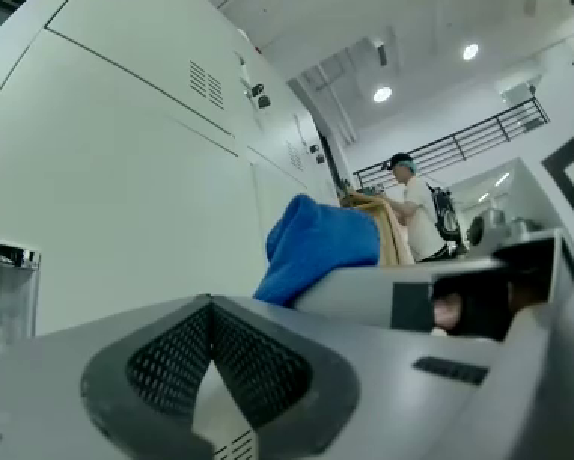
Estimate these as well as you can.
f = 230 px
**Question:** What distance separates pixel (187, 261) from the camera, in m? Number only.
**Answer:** 0.179

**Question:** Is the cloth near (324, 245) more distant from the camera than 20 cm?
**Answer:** no

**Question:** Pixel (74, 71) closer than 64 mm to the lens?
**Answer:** no

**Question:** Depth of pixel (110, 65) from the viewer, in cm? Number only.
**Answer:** 12.6

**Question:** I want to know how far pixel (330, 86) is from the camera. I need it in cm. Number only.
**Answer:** 511.7

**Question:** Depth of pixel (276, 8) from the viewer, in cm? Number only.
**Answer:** 119.6

